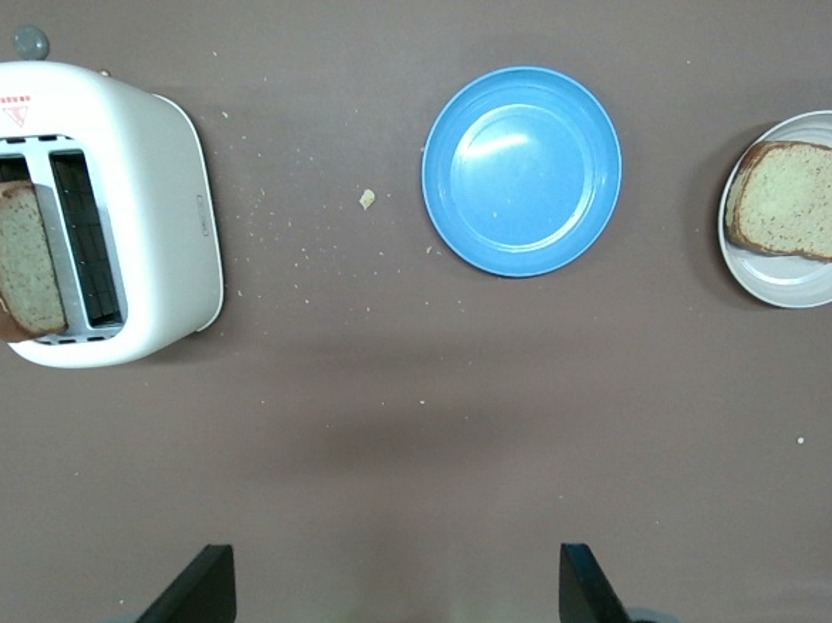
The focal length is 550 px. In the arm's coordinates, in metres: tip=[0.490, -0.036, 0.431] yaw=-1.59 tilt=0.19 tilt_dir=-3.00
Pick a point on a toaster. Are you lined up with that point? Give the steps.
Toaster: pixel (108, 150)
Going straight down, the gripper lands at: (410, 295)
Offset right in the picture ~ -0.211 m
Offset up in the picture ~ 0.140 m
Picture right, in the arm's axes = (cos(yaw), sin(yaw)) = (cos(-1.59), sin(-1.59)) = (-0.019, -1.000)
Picture up, in the arm's axes = (-sin(yaw), cos(yaw)) = (1.000, -0.019)
Move = offset right * picture right + offset up * picture up = -0.211 * (-0.019, -1.000) + 0.140 * (1.000, -0.019) = (0.144, 0.208) m
New position = tip + move = (0.490, -0.036) + (0.144, 0.208) = (0.634, 0.172) m
Length of the move = sqrt(0.144**2 + 0.208**2) = 0.253 m
Lined up (within 0.02 m)? 0.253 >= 0.02, so no
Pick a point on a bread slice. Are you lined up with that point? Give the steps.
Bread slice: pixel (17, 292)
Going straight down, the gripper lands at: (410, 295)
Offset right in the picture ~ -0.262 m
Offset up in the picture ~ 0.047 m
Picture right, in the arm's axes = (cos(yaw), sin(yaw)) = (cos(-1.59), sin(-1.59)) = (-0.019, -1.000)
Picture up, in the arm's axes = (-sin(yaw), cos(yaw)) = (1.000, -0.019)
Move = offset right * picture right + offset up * picture up = -0.262 * (-0.019, -1.000) + 0.047 * (1.000, -0.019) = (0.052, 0.261) m
New position = tip + move = (0.490, -0.036) + (0.052, 0.261) = (0.542, 0.225) m
Length of the move = sqrt(0.052**2 + 0.261**2) = 0.266 m
Lined up (within 0.02 m)? 0.266 >= 0.02, so no
